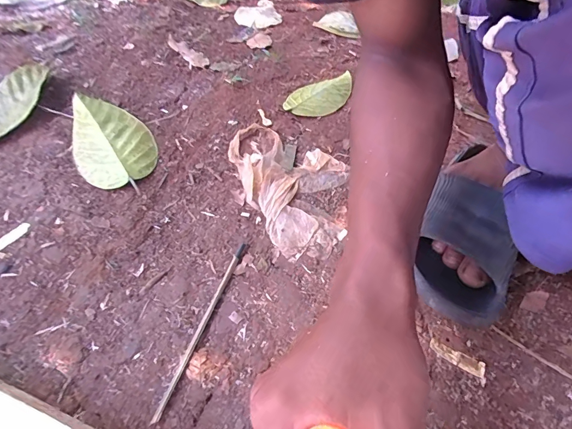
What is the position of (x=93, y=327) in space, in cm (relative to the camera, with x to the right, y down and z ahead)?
(-20.3, 12.0, 40.1)

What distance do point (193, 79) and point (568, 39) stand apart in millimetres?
593

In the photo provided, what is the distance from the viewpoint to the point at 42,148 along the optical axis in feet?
1.785

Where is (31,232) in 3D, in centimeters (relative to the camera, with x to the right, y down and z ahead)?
(-31.2, 2.2, 46.5)

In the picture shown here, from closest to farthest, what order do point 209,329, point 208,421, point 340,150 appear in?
point 208,421 < point 209,329 < point 340,150

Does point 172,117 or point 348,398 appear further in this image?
point 172,117

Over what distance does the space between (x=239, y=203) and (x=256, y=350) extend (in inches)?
6.99

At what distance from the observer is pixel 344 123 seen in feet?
1.840

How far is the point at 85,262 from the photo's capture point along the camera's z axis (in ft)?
1.447

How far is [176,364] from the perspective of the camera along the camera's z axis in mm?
375

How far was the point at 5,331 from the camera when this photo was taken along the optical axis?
1.327ft

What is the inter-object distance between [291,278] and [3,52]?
0.724 m

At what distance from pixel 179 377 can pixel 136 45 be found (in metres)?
0.633

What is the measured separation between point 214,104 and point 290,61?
22.0 centimetres

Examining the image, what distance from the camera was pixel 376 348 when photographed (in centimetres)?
18.0

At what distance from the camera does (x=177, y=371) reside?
37.0 cm

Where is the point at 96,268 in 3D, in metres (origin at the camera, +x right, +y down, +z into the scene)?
(-0.218, 0.062, 0.436)

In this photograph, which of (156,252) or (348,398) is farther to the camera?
(156,252)

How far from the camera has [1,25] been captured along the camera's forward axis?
0.791 metres

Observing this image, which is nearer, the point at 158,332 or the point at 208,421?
the point at 208,421

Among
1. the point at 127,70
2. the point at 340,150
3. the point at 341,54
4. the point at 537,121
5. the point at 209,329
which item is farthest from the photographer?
the point at 341,54

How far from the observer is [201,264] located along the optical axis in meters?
0.433

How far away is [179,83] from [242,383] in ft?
1.585
